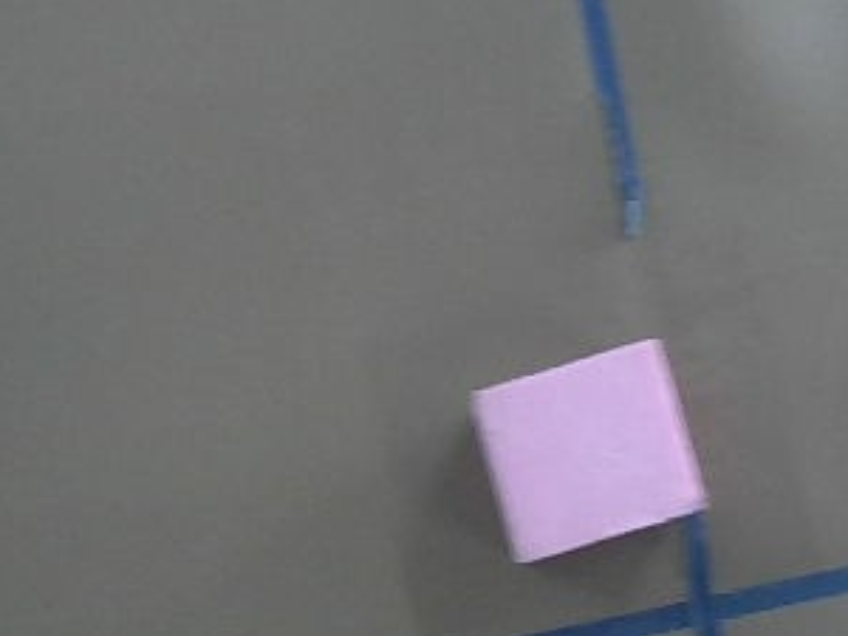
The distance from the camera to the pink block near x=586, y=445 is 43.2 cm.
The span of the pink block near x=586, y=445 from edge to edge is 6.5 cm.
